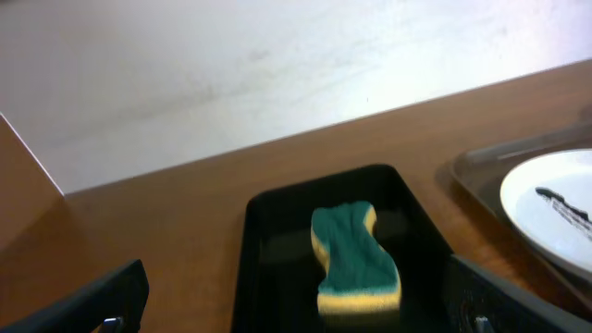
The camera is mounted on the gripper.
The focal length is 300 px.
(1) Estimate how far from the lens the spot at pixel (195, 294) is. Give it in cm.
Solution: 32.9 cm.
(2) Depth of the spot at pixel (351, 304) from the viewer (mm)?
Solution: 246 mm.
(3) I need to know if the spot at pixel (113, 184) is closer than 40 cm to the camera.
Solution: No.
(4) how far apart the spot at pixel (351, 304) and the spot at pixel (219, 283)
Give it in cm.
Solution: 16.0 cm.
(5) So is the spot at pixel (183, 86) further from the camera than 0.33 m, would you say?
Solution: Yes.
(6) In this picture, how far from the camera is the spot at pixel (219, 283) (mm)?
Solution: 335 mm.
